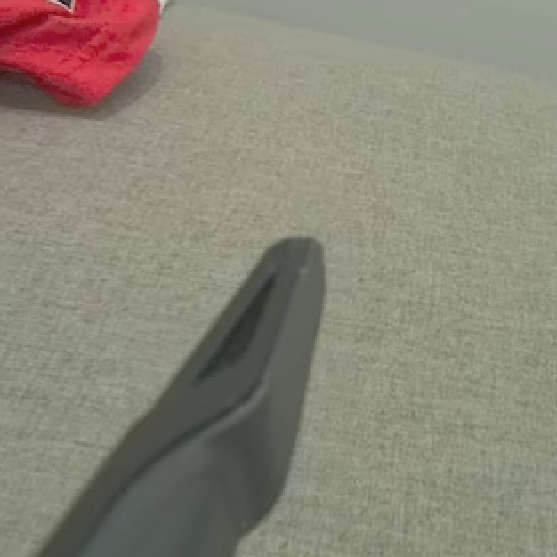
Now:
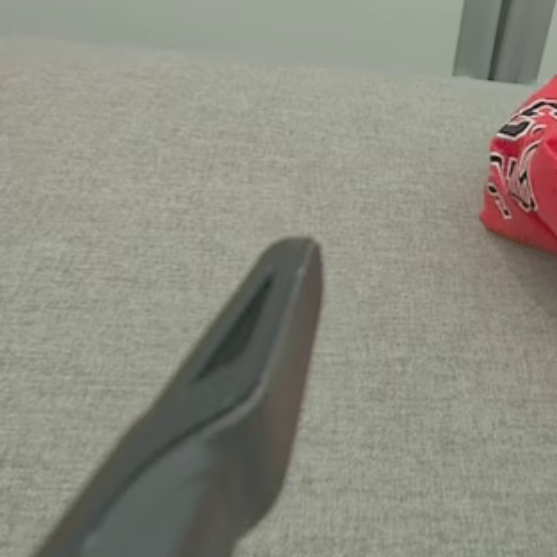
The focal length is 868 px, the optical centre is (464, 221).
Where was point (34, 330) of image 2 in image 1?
[231, 263]
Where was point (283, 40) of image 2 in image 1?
[420, 39]
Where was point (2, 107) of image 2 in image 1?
[194, 69]
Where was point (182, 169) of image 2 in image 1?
[354, 141]
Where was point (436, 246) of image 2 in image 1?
out of view
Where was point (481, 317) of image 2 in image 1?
out of view
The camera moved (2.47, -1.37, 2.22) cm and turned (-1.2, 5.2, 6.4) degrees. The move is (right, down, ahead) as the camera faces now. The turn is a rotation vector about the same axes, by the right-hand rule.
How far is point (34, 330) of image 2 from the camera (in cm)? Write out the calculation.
Same point in image 1: (231, 263)
Lens distortion: small
Corrected for the turn = (231, 263) rotated by (1.2, -5.2, -6.4) degrees = (150, 277)
Disparity in x = 150 - 34 = 116 px
Pixels from centre = 150 - 464 = -314 px
Depth = (focal length · move right - pixels from centre · move ahead) / disparity = (868 · 2.47 - (-314) · 2.22) / 116 = (2143.96 - (-697.08)) / 116 = 2841.04 / 116 = 24.5 cm
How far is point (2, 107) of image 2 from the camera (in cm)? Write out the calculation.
Same point in image 1: (194, 69)
Lens distortion: small
Corrected for the turn = (194, 69) rotated by (1.2, -5.2, -6.4) degrees = (87, 81)
Disparity in x = 87 - 2 = 85 px
Pixels from centre = 87 - 464 = -377 px
Depth = (focal length · move right - pixels from centre · move ahead) / disparity = (868 · 2.47 - (-377) · 2.22) / 85 = (2143.96 - (-836.94)) / 85 = 2980.9 / 85 = 35.1 cm
